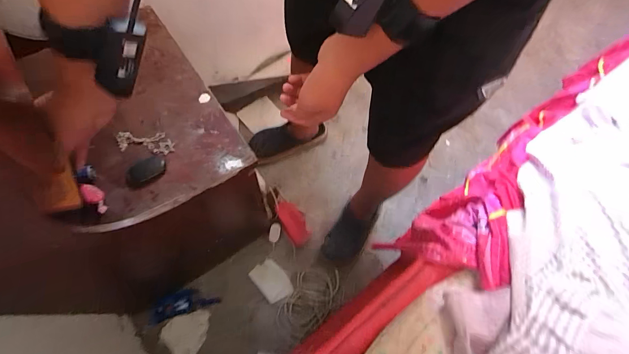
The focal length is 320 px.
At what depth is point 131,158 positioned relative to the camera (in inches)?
19.86

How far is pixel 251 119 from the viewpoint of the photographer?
106.1cm

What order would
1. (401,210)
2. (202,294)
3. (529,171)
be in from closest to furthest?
(529,171)
(202,294)
(401,210)

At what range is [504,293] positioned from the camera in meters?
0.431

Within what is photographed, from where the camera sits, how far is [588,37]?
1447 millimetres

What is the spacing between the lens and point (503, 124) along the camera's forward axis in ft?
3.480

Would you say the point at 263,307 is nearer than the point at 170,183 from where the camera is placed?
No

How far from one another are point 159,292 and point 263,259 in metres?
0.269

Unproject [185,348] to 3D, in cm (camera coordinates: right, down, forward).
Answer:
(-32.0, 42.2, 79.2)

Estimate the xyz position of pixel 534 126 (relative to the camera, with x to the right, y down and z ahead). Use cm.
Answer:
(45.9, -10.5, 66.7)

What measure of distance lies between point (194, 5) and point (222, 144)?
0.466 meters

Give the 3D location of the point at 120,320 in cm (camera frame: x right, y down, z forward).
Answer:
(-45.1, 33.3, 74.0)

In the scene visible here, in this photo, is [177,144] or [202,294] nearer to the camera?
[177,144]

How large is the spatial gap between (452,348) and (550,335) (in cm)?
11.3

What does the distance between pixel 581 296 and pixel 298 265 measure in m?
0.613

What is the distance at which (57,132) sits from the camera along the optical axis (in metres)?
0.354

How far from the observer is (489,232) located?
494mm

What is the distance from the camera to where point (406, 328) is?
0.441 m

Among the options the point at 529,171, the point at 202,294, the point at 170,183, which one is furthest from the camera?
the point at 202,294

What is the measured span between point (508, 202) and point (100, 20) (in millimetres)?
598

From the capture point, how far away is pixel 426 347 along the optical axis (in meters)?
0.429

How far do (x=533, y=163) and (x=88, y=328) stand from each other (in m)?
0.953

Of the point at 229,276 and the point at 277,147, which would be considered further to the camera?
the point at 277,147
